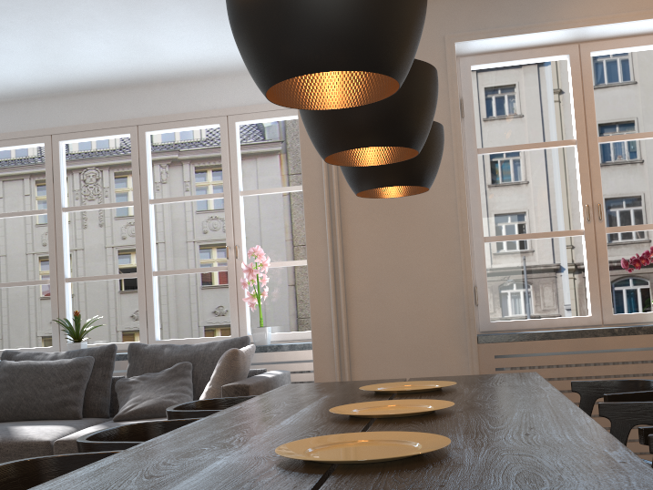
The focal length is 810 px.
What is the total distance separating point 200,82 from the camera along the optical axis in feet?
19.4

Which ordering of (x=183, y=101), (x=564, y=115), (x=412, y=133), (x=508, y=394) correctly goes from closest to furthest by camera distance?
(x=412, y=133) → (x=508, y=394) → (x=183, y=101) → (x=564, y=115)

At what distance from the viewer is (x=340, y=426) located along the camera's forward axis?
204cm

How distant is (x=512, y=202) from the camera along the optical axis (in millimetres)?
54418

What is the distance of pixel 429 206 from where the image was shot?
4610 mm

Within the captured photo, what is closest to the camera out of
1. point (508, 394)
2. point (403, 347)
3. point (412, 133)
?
point (412, 133)

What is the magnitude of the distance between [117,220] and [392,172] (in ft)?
205

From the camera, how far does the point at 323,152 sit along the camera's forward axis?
7.49 ft

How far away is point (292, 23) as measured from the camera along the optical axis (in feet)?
4.87

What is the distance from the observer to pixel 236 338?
5140 millimetres

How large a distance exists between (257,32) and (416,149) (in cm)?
84

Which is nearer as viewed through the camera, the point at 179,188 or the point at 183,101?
the point at 183,101

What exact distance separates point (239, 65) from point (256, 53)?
4297 millimetres

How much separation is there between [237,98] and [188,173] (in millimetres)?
57644

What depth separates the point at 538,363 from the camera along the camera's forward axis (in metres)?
4.43

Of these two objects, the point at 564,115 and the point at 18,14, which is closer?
the point at 18,14

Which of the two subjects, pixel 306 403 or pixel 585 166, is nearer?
pixel 306 403

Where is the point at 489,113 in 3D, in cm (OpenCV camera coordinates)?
(1113, -897, 5540)

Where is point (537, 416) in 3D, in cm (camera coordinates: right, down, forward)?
(53, 43, 200)

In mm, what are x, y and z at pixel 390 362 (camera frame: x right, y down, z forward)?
(363, 672, 4574)

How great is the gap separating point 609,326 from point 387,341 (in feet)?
4.20

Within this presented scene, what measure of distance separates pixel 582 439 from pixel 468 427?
32 centimetres

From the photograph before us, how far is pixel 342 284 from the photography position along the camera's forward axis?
4.62m
